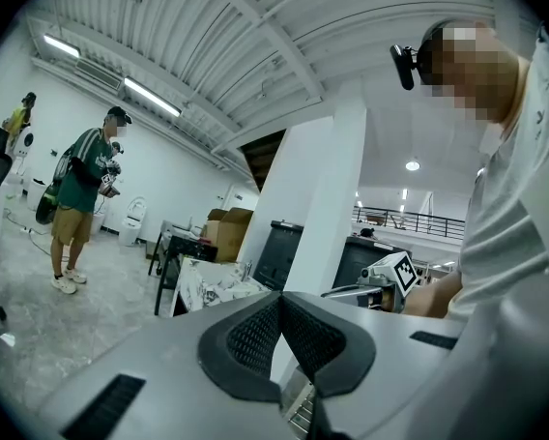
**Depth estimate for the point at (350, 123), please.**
about 956 mm

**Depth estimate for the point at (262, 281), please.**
about 1353 mm

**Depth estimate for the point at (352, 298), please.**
about 201 mm

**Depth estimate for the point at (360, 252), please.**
about 922 mm

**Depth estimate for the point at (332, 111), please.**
about 1377 mm

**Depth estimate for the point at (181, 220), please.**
about 3434 mm

